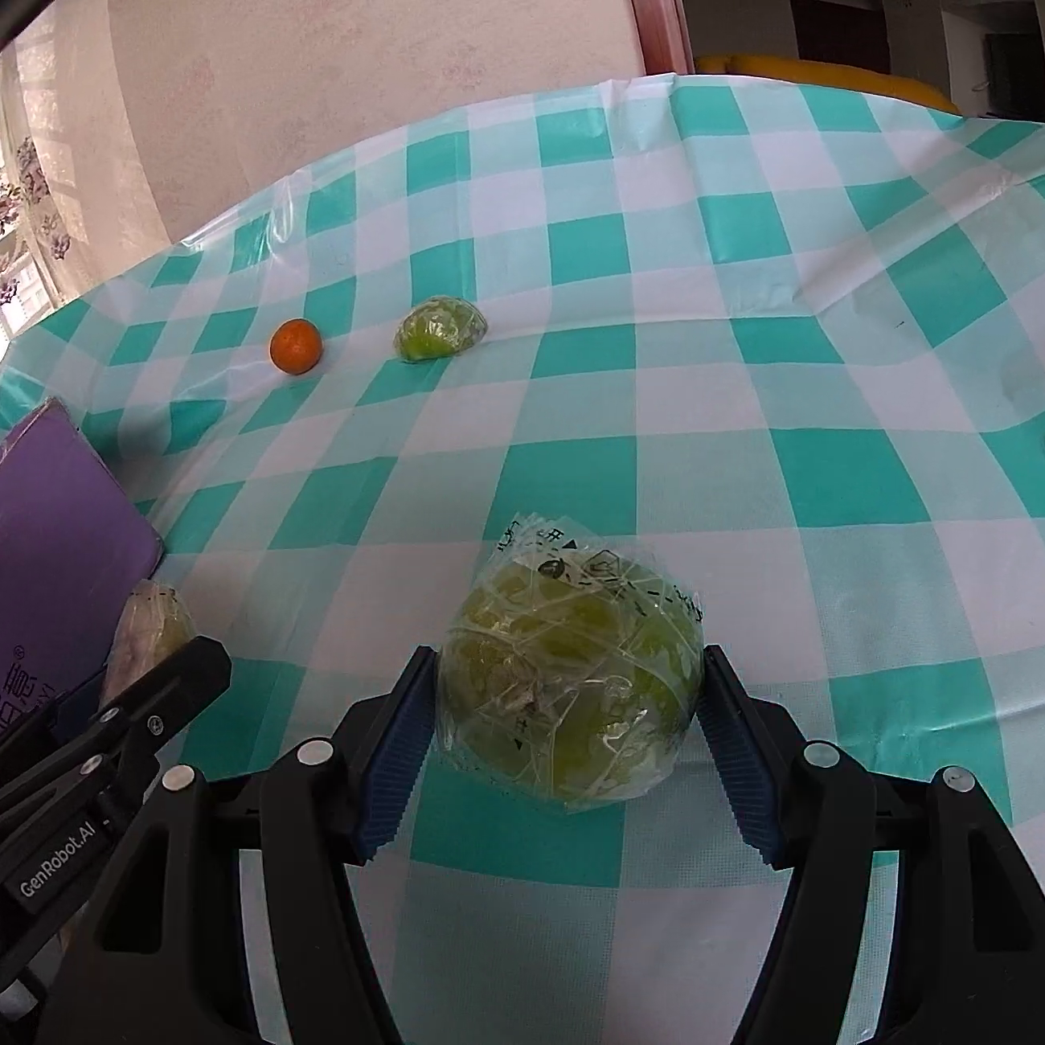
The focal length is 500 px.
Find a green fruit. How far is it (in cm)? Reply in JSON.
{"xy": [571, 680], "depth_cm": 8.7}
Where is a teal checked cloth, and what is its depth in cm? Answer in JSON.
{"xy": [874, 361], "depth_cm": 21.9}
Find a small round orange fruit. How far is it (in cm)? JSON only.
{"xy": [293, 346], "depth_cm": 32.0}
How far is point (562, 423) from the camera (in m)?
0.223
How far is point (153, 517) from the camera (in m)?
0.260
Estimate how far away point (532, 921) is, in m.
0.095
